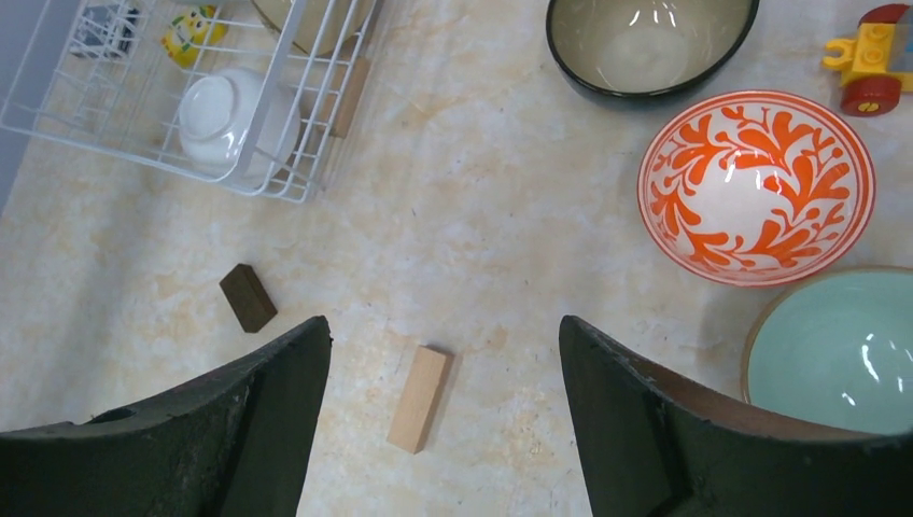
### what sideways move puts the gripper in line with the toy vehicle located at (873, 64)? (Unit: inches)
right: 9.9 in

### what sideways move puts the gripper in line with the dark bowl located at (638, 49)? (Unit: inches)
right: 5.4 in

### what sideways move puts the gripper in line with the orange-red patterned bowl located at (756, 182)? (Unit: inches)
right: 7.7 in

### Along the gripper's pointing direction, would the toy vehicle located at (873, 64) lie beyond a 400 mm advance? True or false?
false

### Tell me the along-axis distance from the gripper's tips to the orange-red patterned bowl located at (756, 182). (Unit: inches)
5.8 in

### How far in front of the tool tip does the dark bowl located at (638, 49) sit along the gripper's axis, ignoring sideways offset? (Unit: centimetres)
25.6 cm

